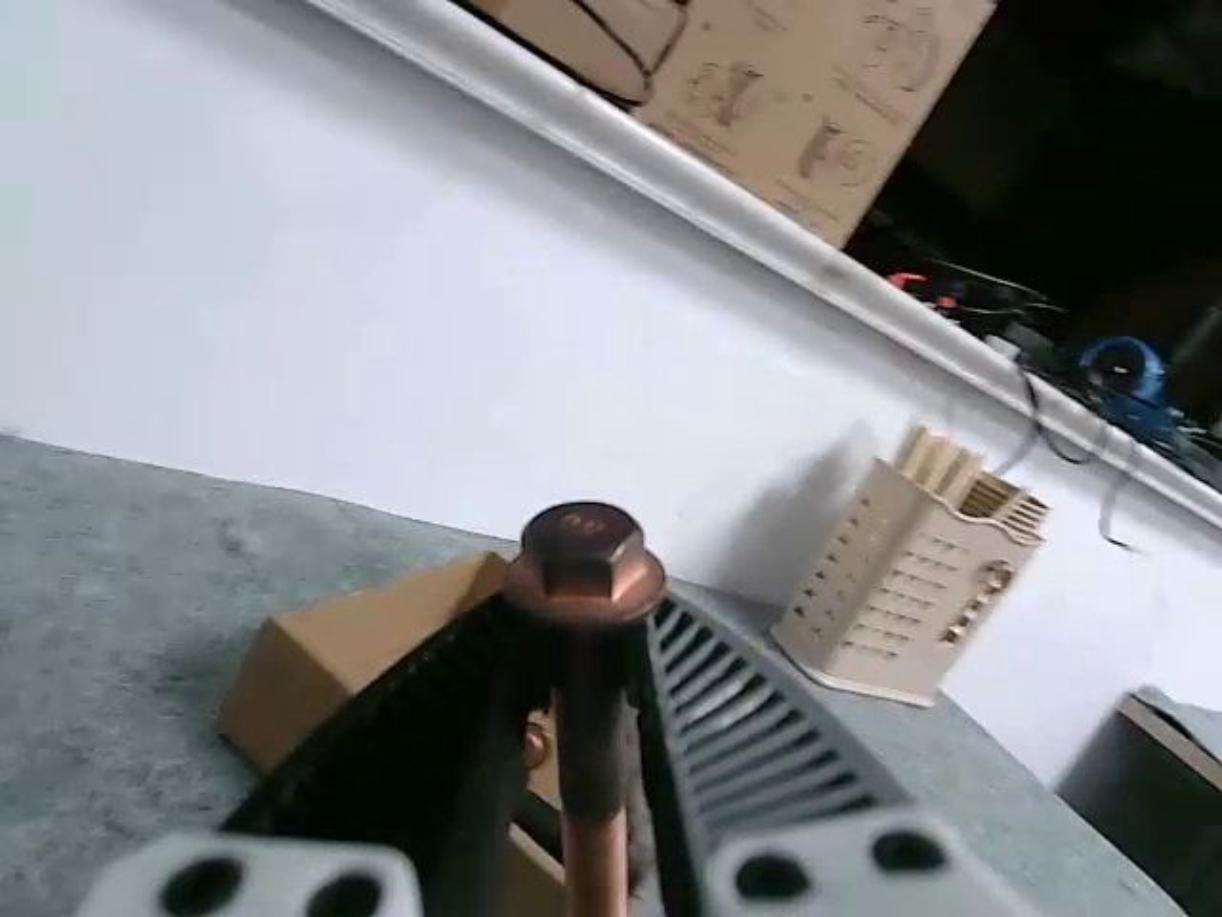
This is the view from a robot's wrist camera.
### how long is the thing, the beige slotted holder at [915, 575]
Give it in centimetres.
19.8 cm

### Width of the beige slotted holder at [915, 575] please. Give it in centimetres.
13.5 cm

### What's the z-distance of the copper bolt at [583, 669] from the camera in centimetres?
11.4 cm

### Give me the depth of the beige slotted holder at [915, 575]. Give it in centimetres.
61.0 cm

